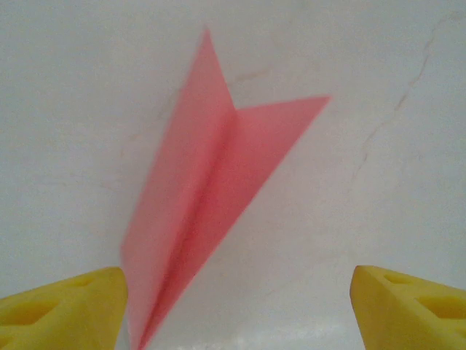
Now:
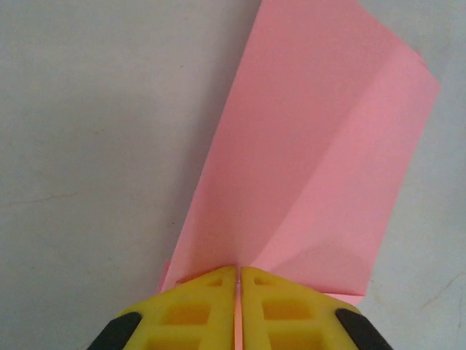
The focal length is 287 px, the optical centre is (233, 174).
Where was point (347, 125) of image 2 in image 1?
[382, 195]
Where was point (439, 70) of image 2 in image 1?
[436, 162]
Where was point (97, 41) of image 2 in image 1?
[280, 174]
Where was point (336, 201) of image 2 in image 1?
[381, 232]
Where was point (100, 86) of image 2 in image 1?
[281, 188]
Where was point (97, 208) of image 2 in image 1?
[280, 232]
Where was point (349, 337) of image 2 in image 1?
on the gripper
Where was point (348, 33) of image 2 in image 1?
[377, 154]
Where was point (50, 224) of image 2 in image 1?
[265, 238]
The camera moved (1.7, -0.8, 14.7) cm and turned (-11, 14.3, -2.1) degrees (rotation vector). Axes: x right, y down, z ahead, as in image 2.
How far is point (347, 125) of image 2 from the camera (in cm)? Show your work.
Match in image 1: (382, 195)
Lens distortion: small
Without the rotation = (382, 195) rotated by (11, -14.3, 2.1) degrees = (300, 144)
Parallax in x = 300 - 347 = -47 px
Pixels from centre = 300 - 233 = 67 px
Depth = (focal length · move right - pixels from centre · move ahead) / parallax = (287 · 1.7 - 67 · 14.7) / (-47) = (487.9 - 984.9) / (-47) = -497 / (-47) = 10.6 cm
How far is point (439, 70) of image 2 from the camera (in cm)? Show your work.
Match in image 1: (436, 162)
Lens distortion: small
Without the rotation = (436, 162) rotated by (11, -14.3, 2.1) degrees = (347, 116)
Parallax in x = 347 - 439 = -92 px
Pixels from centre = 347 - 233 = 114 px
Depth = (focal length · move right - pixels from centre · move ahead) / parallax = (287 · 1.7 - 114 · 14.7) / (-92) = (487.9 - 1675.8) / (-92) = -1187.9 / (-92) = 12.9 cm
